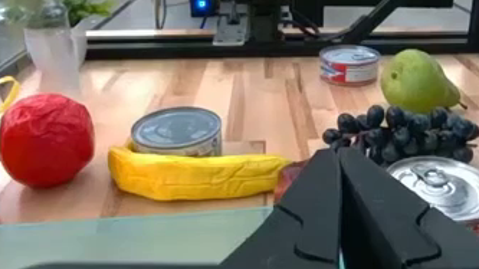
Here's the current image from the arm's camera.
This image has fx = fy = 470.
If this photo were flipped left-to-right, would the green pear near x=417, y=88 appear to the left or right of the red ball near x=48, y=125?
Left.

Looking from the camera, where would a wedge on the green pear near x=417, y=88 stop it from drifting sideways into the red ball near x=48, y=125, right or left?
Left.

